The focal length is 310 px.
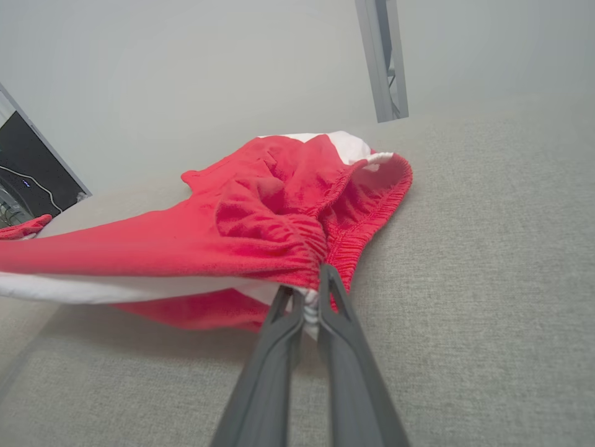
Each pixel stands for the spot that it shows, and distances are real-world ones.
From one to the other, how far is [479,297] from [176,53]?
30.88 inches

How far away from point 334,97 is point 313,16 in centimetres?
15.0

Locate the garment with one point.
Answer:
(231,236)

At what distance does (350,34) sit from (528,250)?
583 mm

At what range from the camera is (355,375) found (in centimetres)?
5.9

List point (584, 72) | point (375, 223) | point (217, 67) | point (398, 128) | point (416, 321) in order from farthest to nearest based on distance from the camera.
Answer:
point (217, 67), point (584, 72), point (398, 128), point (375, 223), point (416, 321)

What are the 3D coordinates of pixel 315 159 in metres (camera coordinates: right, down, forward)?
(0.013, -0.045, 0.221)

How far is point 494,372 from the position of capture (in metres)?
0.120

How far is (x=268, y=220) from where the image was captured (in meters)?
0.125

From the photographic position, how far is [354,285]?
0.181 metres

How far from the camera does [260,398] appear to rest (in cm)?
5.7

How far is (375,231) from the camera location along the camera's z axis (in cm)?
19.7

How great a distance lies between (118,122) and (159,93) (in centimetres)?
17.7

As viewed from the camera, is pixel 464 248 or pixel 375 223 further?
pixel 375 223

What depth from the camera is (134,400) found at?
0.175 meters

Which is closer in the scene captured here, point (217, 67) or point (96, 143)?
point (217, 67)

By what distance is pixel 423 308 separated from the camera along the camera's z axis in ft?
0.506

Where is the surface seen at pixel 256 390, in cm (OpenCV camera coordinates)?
(-0.8, 3.3, 5.8)
